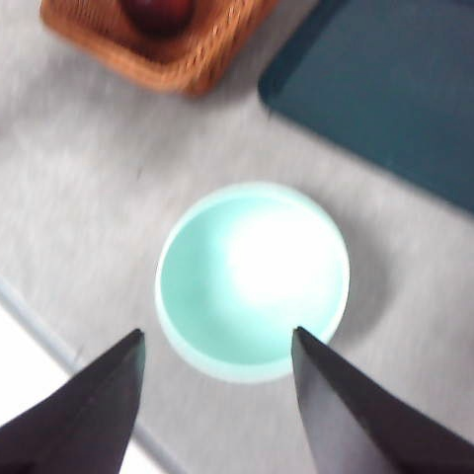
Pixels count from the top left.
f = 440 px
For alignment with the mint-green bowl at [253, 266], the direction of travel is right.
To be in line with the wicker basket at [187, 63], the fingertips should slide 22 millimeters left.
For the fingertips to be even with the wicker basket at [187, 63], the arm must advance 252 millimeters.
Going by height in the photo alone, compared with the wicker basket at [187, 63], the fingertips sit lower.
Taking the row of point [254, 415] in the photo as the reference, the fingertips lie above it.
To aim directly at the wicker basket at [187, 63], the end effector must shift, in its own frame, up.
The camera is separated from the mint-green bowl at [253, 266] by 334 millimeters.
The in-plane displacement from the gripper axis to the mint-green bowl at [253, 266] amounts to 27 millimeters right and 70 millimeters down.
